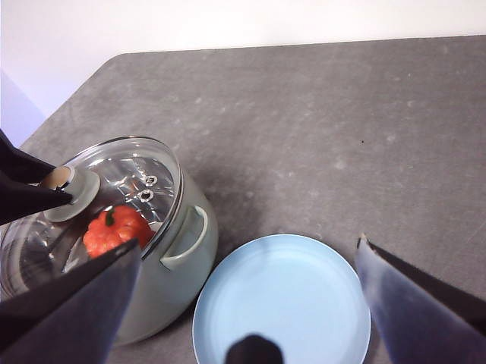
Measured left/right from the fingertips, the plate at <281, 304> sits 3.9 centimetres to the right.
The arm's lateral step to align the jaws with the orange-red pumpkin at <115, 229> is 16.3 centimetres to the left.
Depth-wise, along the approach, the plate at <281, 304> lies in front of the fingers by 21.2 centimetres.
